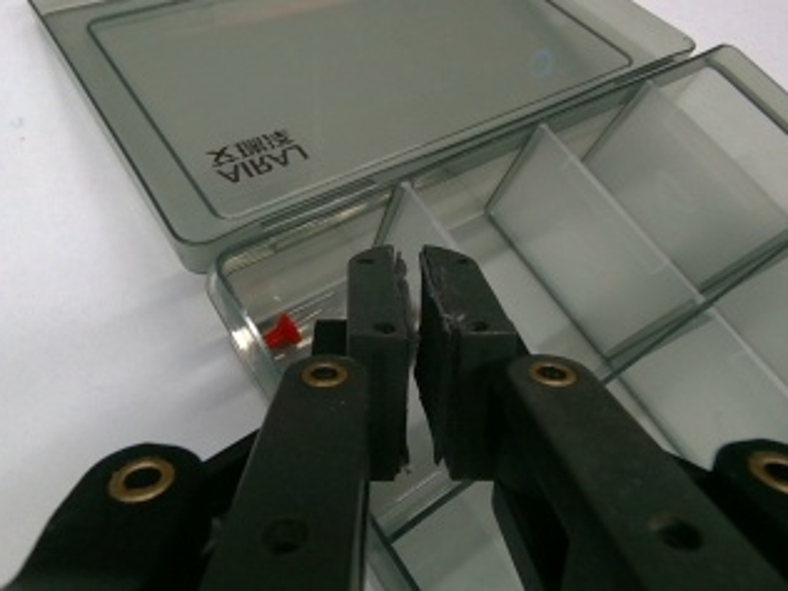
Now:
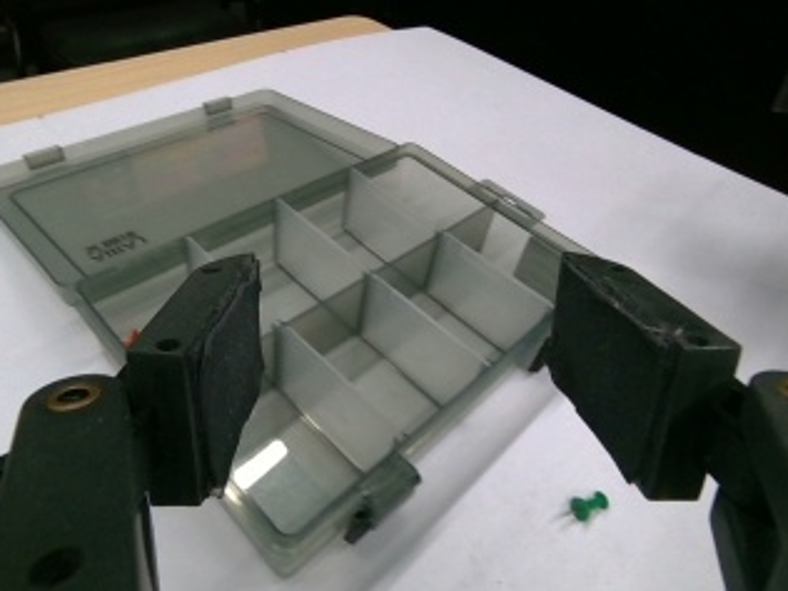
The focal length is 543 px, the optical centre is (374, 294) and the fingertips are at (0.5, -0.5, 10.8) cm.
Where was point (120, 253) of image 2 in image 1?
[267, 172]
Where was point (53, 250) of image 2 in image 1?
[159, 148]
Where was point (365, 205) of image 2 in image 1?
[643, 143]
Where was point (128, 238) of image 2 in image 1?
[277, 143]
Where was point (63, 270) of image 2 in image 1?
[178, 196]
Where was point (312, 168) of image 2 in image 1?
[537, 50]
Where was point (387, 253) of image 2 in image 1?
[668, 233]
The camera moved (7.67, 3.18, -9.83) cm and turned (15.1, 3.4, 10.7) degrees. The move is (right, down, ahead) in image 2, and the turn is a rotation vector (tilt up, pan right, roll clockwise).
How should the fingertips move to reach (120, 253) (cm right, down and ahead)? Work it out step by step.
Same point in image 1: (267, 172)
Lens distortion: small
With the camera's turn undone = (267, 172) rotated by (-15.1, -3.4, -10.7) degrees = (228, 340)
Shift in x = 228 - 120 = 108 px
Pixels from centre = 228 - 374 = -146 px
Depth = (focal length * move right - pixels from centre * move ahead) / shift = (543 * 7.67 - (-146) * (-9.83)) / 108 = (4164.81 - 1435.18) / 108 = 2729.63 / 108 = 25.3 cm
Right of the camera = (x - centre x) * depth / focal length = (120 - 374) * 25.3 / 543 = -11.8 cm
Down from the camera = (y - centre y) * depth / focal length = (253 - 294) * 25.3 / 543 = -1.9 cm
Offset = (right, down, depth) - fingertips = (-11.8, -1.9, 25.3) - (0.5, -0.5, 10.8) = (-12.3, -1.4, 14.5) cm
Is that point where the fingertips would close? no
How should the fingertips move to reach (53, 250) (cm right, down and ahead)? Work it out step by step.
Same point in image 1: (159, 148)
Lens distortion: small
With the camera's turn undone = (159, 148) rotated by (-15.1, -3.4, -10.7) degrees = (117, 337)
Shift in y = 337 - 250 = 87 px
Pixels from centre = 337 - 294 = 43 px
Depth = (focal length * move down - pixels from centre * move ahead) / shift = (543 * 3.18 - 43 * (-9.83)) / 87 = (1726.74 - (-422.69)) / 87 = 2149.43 / 87 = 24.7 cm
Right of the camera = (x - centre x) * depth / focal length = (53 - 374) * 24.7 / 543 = -14.6 cm
Down from the camera = (y - centre y) * depth / focal length = (250 - 294) * 24.7 / 543 = -2.0 cm
Offset = (right, down, depth) - fingertips = (-14.6, -2.0, 24.7) - (0.5, -0.5, 10.8) = (-15.1, -1.5, 13.9) cm
Is that point where the fingertips would close? no
